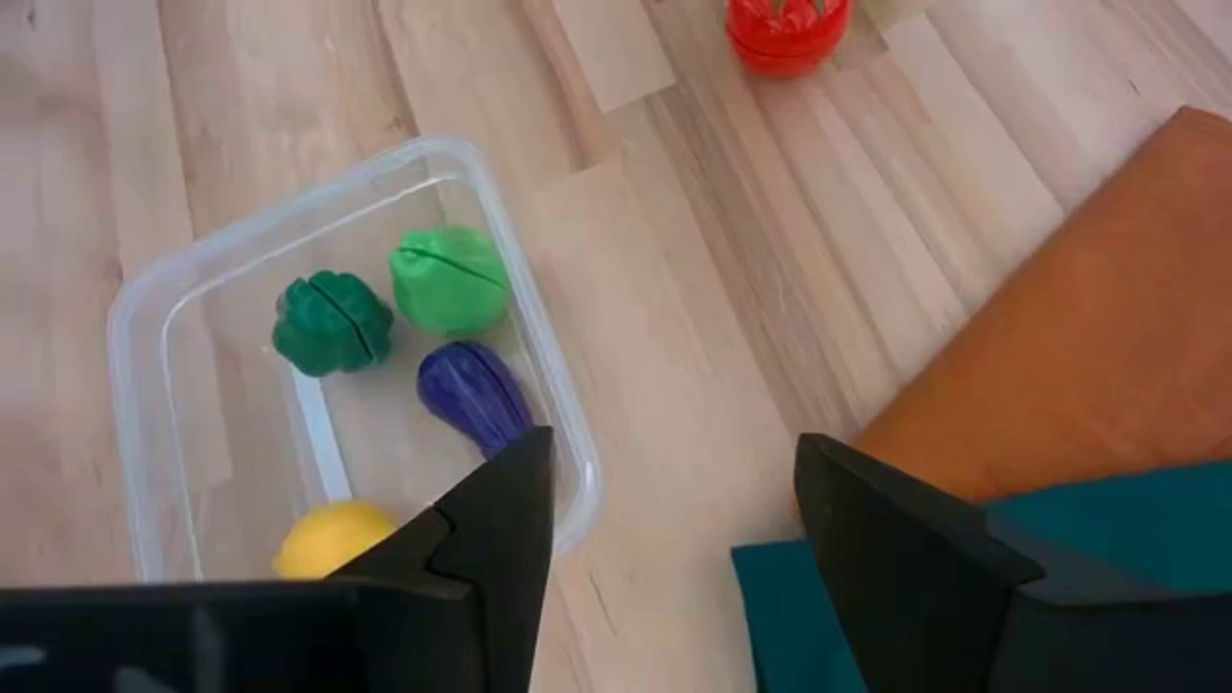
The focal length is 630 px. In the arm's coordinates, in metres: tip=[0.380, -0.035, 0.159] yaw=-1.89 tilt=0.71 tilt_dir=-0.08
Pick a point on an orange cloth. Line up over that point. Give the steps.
Orange cloth: at (1075, 387)
Going straight down, the gripper lands at: (716, 521)
Gap right in the image ≈ 0.139 m
Gap up in the image ≈ 0.046 m
Image right, in the arm's axes = (cos(yaw), sin(yaw)) = (cos(-1.89), sin(-1.89)) = (-0.314, -0.949)
Image up, in the arm's axes = (-sin(yaw), cos(yaw)) = (0.949, -0.314)
Move = gap right * image right + gap up * image up = 0.139 * (-0.314, -0.949) + 0.046 * (0.949, -0.314) = (0.000, -0.146) m
Target = tip + move = (0.380, -0.035) + (0.000, -0.146) = (0.380, -0.181) m
Distance to move = sqrt(0.000^2 + (-0.146)^2) = 0.146 m
Lined up before the move (within 0.02 m)? 0.146 >= 0.02, so no
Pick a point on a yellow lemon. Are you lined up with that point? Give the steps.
Yellow lemon: at (343, 528)
Going straight down, the gripper lands at: (716, 521)
Gap right in the image ≈ -0.141 m
Gap up in the image ≈ -0.003 m
Image right, in the arm's axes = (cos(yaw), sin(yaw)) = (cos(-1.89), sin(-1.89)) = (-0.314, -0.949)
Image up, in the arm's axes = (-sin(yaw), cos(yaw)) = (0.949, -0.314)
Move = gap right * image right + gap up * image up = -0.141 * (-0.314, -0.949) + (-0.003) * (0.949, -0.314) = (0.041, 0.135) m
Target = tip + move = (0.380, -0.035) + (0.041, 0.135) = (0.421, 0.100) m
Distance to move = sqrt(0.041^2 + 0.135^2) = 0.141 m
Lined up (within 0.02 m)? 0.141 >= 0.02, so no
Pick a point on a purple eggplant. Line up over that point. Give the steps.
Purple eggplant: at (468, 385)
Going straight down, the gripper lands at: (716, 521)
Gap right in the image ≈ -0.094 m
Gap up in the image ≈ 0.052 m
Image right, in the arm's axes = (cos(yaw), sin(yaw)) = (cos(-1.89), sin(-1.89)) = (-0.314, -0.949)
Image up, in the arm's axes = (-sin(yaw), cos(yaw)) = (0.949, -0.314)
Move = gap right * image right + gap up * image up = -0.094 * (-0.314, -0.949) + 0.052 * (0.949, -0.314) = (0.079, 0.073) m
Target = tip + move = (0.380, -0.035) + (0.079, 0.073) = (0.459, 0.038) m
Distance to move = sqrt(0.079^2 + 0.073^2) = 0.108 m
Lined up before the move (within 0.02 m)? 0.108 >= 0.02, so no
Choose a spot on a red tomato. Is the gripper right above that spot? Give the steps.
Red tomato: at (784, 31)
Going straight down, the gripper lands at: (716, 521)
Gap right in the image ≈ 0.043 m
Gap up in the image ≈ 0.198 m
Image right, in the arm's axes = (cos(yaw), sin(yaw)) = (cos(-1.89), sin(-1.89)) = (-0.314, -0.949)
Image up, in the arm's axes = (-sin(yaw), cos(yaw)) = (0.949, -0.314)
Move = gap right * image right + gap up * image up = 0.043 * (-0.314, -0.949) + 0.198 * (0.949, -0.314) = (0.174, -0.103) m
Target = tip + move = (0.380, -0.035) + (0.174, -0.103) = (0.554, -0.138) m
Distance to move = sqrt(0.174^2 + (-0.103)^2) = 0.202 m
Lined up (within 0.02 m)? 0.202 >= 0.02, so no
